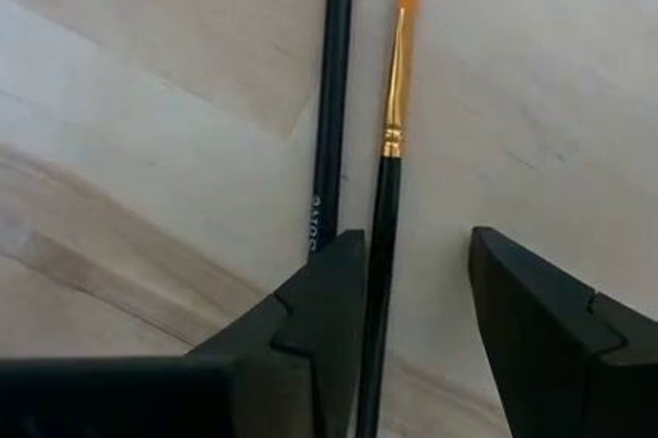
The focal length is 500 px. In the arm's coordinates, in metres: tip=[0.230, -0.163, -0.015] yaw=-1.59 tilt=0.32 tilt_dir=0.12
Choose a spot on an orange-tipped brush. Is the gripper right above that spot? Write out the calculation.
Orange-tipped brush: pixel (392, 129)
Where the gripper would land: (430, 258)
Error right in the picture ≈ -0.009 m
Error up in the picture ≈ 0.028 m
Picture right, in the arm's axes = (cos(yaw), sin(yaw)) = (cos(-1.59), sin(-1.59)) = (-0.019, -1.000)
Picture up, in the arm's axes = (-sin(yaw), cos(yaw)) = (1.000, -0.019)
Move = error right * picture right + error up * picture up = -0.009 * (-0.019, -1.000) + 0.028 * (1.000, -0.019) = (0.028, 0.008) m
New position = tip + move = (0.230, -0.163) + (0.028, 0.008) = (0.258, -0.155) m
Length of the move = sqrt(0.028^2 + 0.008^2) = 0.029 m
Lined up (within 0.02 m)? 0.029 >= 0.02, so no
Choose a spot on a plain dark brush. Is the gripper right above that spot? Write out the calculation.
Plain dark brush: pixel (334, 100)
Where the gripper would land: (430, 258)
Error right in the picture ≈ -0.021 m
Error up in the picture ≈ 0.034 m
Picture right, in the arm's axes = (cos(yaw), sin(yaw)) = (cos(-1.59), sin(-1.59)) = (-0.019, -1.000)
Picture up, in the arm's axes = (-sin(yaw), cos(yaw)) = (1.000, -0.019)
Move = error right * picture right + error up * picture up = -0.021 * (-0.019, -1.000) + 0.034 * (1.000, -0.019) = (0.034, 0.020) m
New position = tip + move = (0.230, -0.163) + (0.034, 0.020) = (0.264, -0.143) m
Length of the move = sqrt(0.034^2 + 0.020^2) = 0.039 m
Lined up (within 0.02 m)? 0.039 >= 0.02, so no
